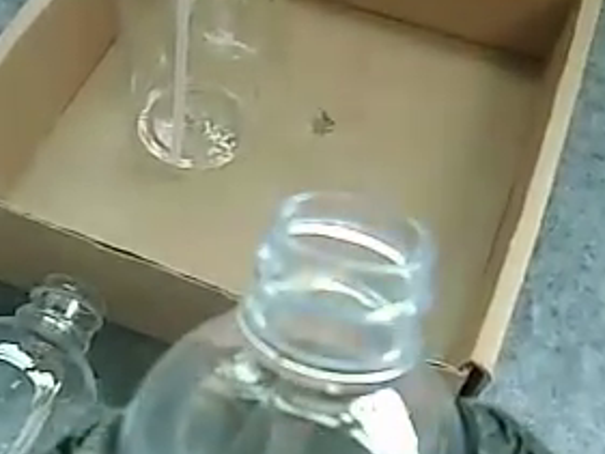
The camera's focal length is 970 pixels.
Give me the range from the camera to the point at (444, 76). around 33 cm
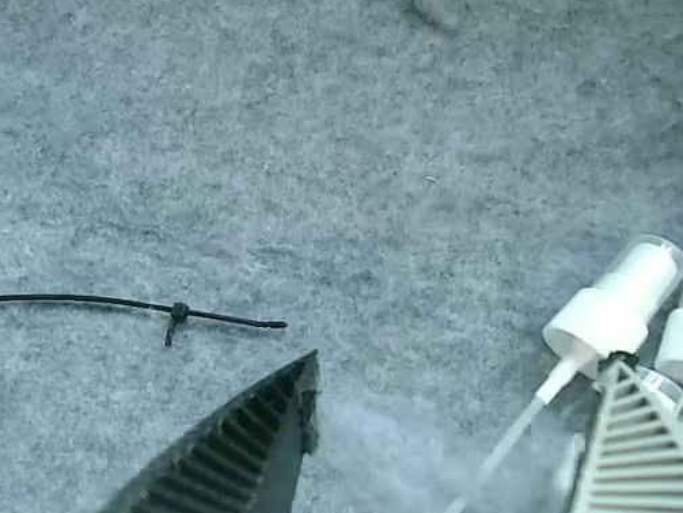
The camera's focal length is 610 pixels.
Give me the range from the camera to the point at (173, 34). around 23 cm
